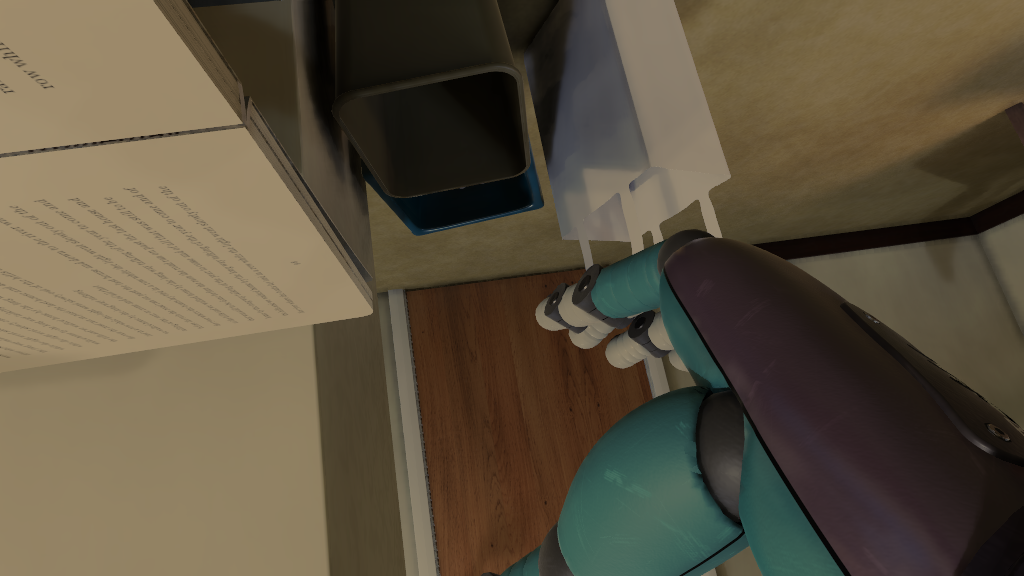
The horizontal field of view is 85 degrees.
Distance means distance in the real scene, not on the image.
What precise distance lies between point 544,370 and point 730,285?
179.8 cm

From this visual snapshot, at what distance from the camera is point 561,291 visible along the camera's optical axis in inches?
8.01

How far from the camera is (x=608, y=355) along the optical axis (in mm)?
227

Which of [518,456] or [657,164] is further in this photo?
[518,456]

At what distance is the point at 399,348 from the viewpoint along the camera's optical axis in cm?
183.9

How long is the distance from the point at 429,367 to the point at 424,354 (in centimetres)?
4.7

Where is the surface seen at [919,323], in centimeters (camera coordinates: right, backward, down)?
(153.9, -209.6, 13.4)

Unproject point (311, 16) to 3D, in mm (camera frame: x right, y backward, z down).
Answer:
(-188, -520, -254)

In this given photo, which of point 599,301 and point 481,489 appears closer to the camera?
point 599,301

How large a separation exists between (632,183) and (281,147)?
0.765m

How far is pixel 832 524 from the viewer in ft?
0.227

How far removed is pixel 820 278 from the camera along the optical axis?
2.111 meters

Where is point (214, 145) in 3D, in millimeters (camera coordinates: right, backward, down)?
(-75, -140, -36)

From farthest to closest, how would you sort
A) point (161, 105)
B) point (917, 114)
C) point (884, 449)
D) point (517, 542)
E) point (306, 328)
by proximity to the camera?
point (517, 542)
point (917, 114)
point (306, 328)
point (161, 105)
point (884, 449)

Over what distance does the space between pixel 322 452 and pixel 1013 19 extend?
1.414 m

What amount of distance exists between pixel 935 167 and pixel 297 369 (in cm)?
200.3

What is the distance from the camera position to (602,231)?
852 millimetres

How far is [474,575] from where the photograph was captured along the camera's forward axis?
65.53 inches

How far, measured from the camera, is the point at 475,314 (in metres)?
1.920

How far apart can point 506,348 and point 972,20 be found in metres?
1.415

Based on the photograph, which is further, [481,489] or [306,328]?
[481,489]

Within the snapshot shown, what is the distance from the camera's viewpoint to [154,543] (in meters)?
0.304

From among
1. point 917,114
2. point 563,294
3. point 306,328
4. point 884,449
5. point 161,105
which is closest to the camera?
point 884,449
